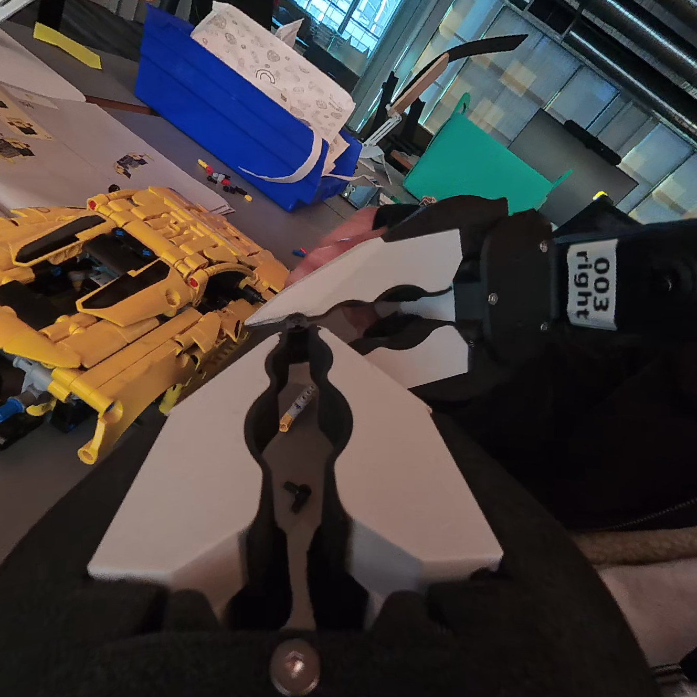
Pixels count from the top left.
**Give the depth of the surface at column 71, row 552 relative to the camera.**
6.0 cm, roughly.

**Give the depth of the surface at column 618, row 412 relative to the camera.**
32.7 cm, roughly.

**Give the depth of the surface at column 689, row 636 relative to the camera.**
23.6 cm, roughly.

**Give the depth of the surface at column 471, row 526 relative to the camera.**
7.2 cm, roughly.

**Give the depth of the surface at column 350, row 184 relative to the camera.**
99.9 cm, roughly.

**Give the depth of the surface at column 636, row 384 relative to the camera.**
31.8 cm, roughly.

